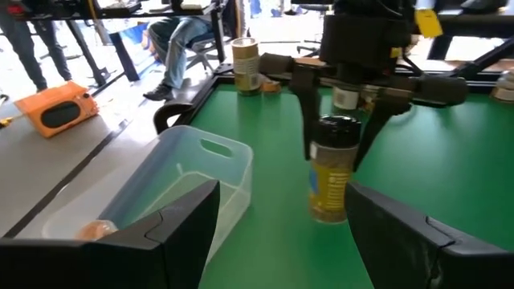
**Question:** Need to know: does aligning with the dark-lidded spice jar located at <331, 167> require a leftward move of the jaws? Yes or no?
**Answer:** No.

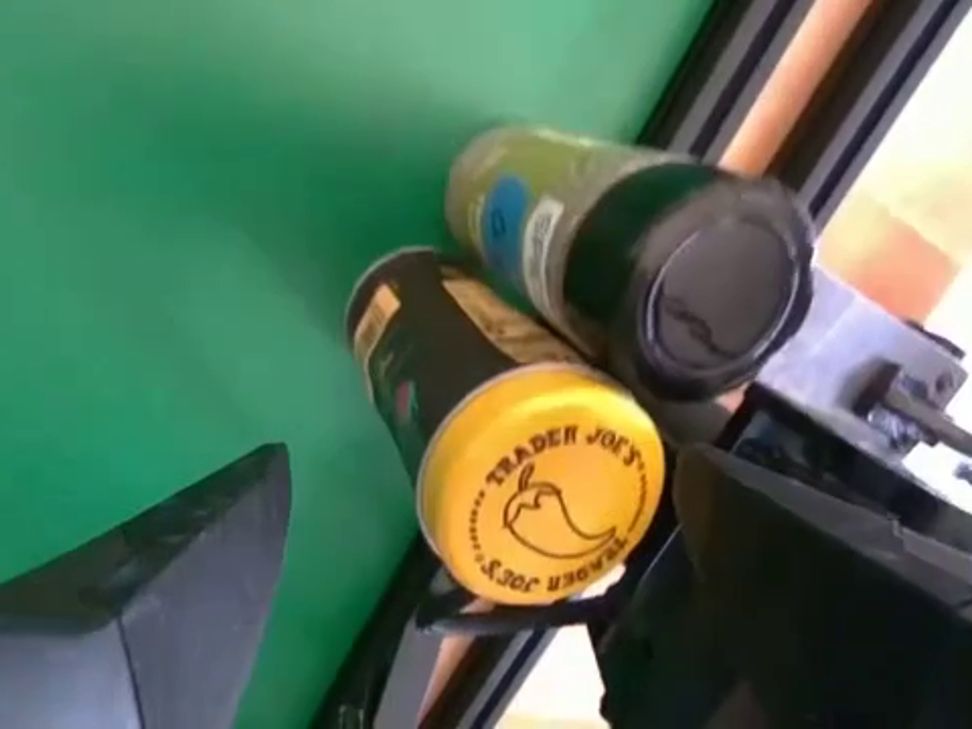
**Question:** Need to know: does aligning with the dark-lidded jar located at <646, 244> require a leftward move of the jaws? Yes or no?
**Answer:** No.

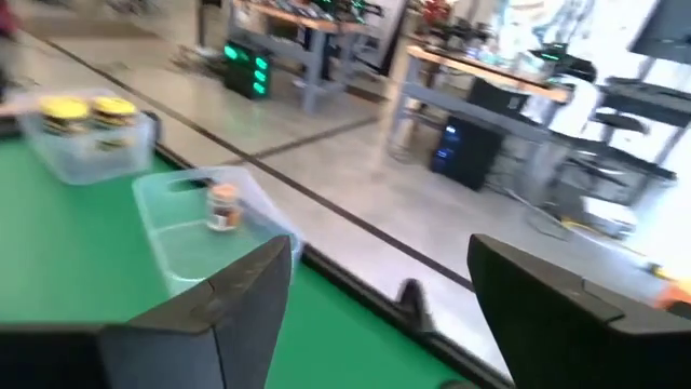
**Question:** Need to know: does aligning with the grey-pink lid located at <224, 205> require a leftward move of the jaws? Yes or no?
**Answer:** Yes.

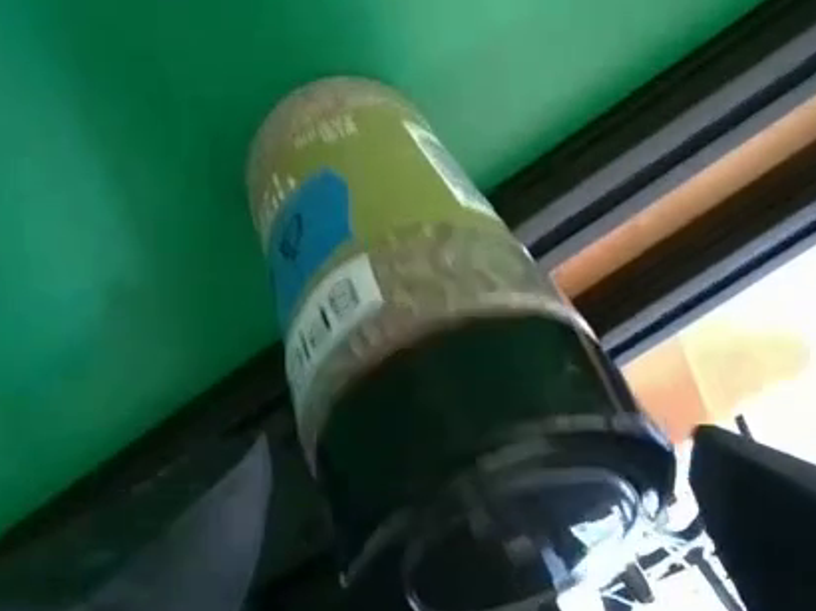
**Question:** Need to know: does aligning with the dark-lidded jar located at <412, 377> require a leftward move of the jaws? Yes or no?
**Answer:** Yes.

